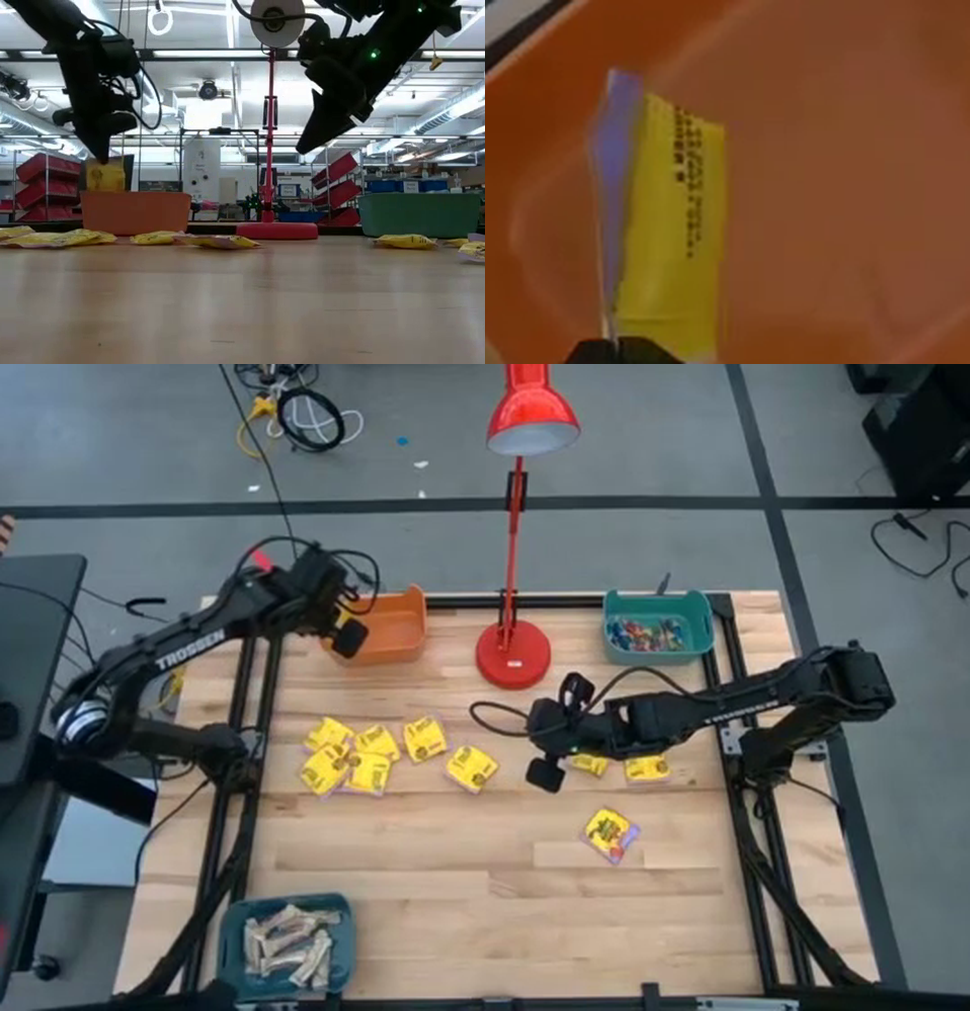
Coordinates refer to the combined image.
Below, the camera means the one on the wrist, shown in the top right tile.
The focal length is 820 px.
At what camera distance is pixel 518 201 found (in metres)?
0.248

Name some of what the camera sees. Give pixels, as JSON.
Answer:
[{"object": "yellow packet", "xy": [629, 312]}]

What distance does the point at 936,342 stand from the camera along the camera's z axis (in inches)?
9.50

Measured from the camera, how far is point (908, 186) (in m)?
0.251

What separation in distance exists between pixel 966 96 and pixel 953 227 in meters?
0.038

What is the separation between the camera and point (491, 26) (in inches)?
10.46

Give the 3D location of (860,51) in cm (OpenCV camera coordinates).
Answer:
(3.7, -3.8, 26.1)

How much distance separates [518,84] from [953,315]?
136 millimetres

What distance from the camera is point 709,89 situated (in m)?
0.259

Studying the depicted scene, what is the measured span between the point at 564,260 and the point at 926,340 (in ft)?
0.346

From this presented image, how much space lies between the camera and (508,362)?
194 millimetres

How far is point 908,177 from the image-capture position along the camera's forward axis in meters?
0.252

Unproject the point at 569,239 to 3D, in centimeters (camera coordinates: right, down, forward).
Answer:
(-4.9, 1.8, 24.9)

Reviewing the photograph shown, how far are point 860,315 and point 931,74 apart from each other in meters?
0.073

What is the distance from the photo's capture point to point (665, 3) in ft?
0.778
